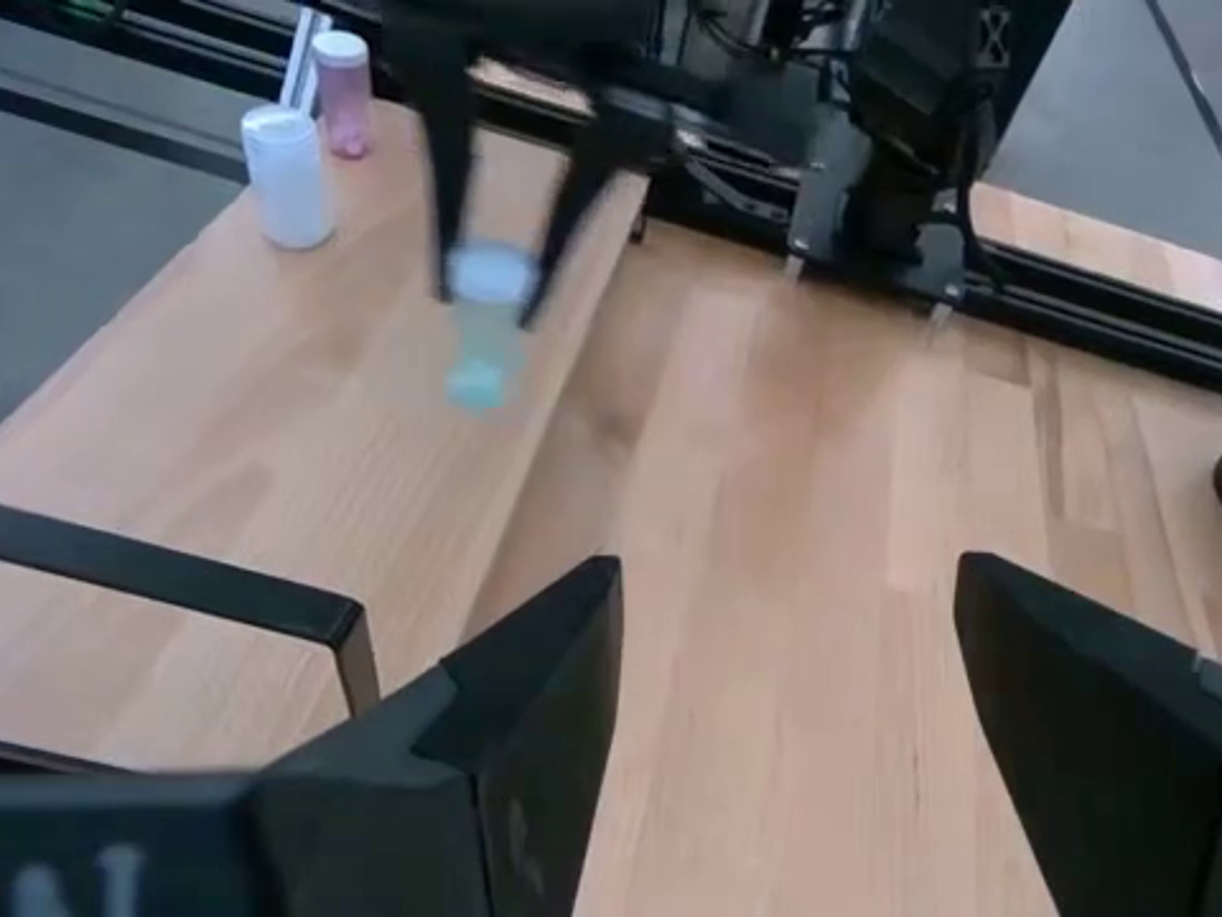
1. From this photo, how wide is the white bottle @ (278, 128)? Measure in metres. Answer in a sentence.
The width of the white bottle @ (278, 128) is 0.034 metres.
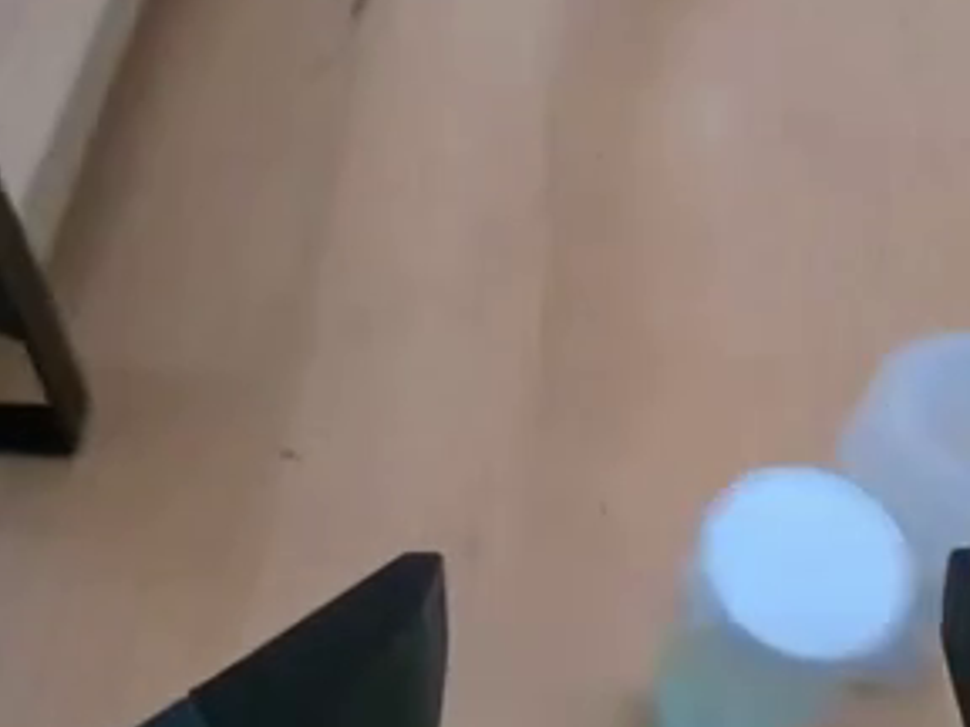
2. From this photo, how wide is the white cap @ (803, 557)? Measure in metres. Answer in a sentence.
The width of the white cap @ (803, 557) is 0.027 metres.
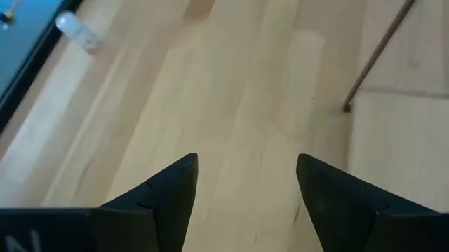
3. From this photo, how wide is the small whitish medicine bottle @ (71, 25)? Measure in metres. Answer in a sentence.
The width of the small whitish medicine bottle @ (71, 25) is 0.033 metres.
